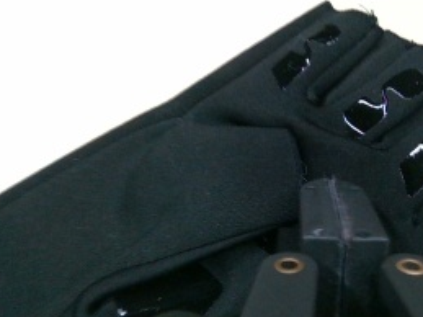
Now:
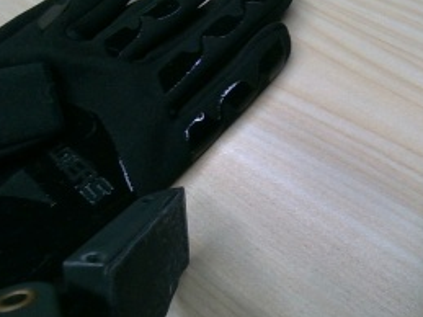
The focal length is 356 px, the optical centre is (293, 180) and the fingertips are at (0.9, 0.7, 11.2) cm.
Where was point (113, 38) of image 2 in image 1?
[353, 111]
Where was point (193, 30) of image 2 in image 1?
out of view
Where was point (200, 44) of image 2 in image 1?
out of view
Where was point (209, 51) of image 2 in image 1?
out of view
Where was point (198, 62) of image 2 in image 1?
out of view
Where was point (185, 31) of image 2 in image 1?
out of view
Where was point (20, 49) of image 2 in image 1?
[254, 103]
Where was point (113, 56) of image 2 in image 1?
[351, 133]
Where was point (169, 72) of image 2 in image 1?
[412, 168]
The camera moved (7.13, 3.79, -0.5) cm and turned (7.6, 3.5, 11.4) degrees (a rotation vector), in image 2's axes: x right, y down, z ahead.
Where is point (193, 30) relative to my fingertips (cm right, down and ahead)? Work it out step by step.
In image 1: out of view, so can't triangulate
Estimated depth ≈ 13.9 cm
Right of the camera = (x − centre x) × depth ÷ focal length = (193 − 293) × 13.9 ÷ 356 = -3.9 cm
Down from the camera = (y − centre y) × depth ÷ focal length = (30 − 180) × 13.9 ÷ 356 = -5.9 cm
Offset = (right, down, depth) − fingertips = (-3.9, -5.9, 13.9) − (0.9, 0.7, 11.2) = (-4.8, -6.6, 2.7) cm
Between the fingers? no
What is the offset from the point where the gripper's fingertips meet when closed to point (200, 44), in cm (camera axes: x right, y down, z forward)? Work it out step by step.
In image 1: out of view, so can't triangulate
Estimated depth ≈ 13.5 cm
Right of the camera = (x − centre x) × depth ÷ focal length = (200 − 293) × 13.5 ÷ 356 = -3.5 cm
Down from the camera = (y − centre y) × depth ÷ focal length = (44 − 180) × 13.5 ÷ 356 = -5.2 cm
Offset = (right, down, depth) − fingertips = (-3.5, -5.2, 13.5) − (0.9, 0.7, 11.2) = (-4.4, -5.9, 2.3) cm
Between the fingers? no
